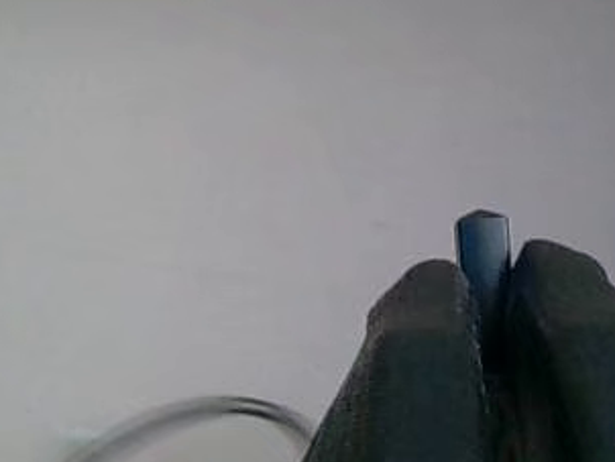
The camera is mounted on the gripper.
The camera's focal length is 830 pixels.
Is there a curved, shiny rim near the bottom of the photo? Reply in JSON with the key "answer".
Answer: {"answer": "yes"}
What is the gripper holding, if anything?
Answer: A thin, dark blue object
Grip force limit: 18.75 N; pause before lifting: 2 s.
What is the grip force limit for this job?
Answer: The grip force limit is 18.75 N.
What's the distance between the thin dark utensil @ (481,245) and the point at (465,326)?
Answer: 2.1cm
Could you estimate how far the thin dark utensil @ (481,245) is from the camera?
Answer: 9.5cm
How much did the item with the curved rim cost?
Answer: Can't tell from the photo
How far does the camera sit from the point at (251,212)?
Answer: 87.8cm
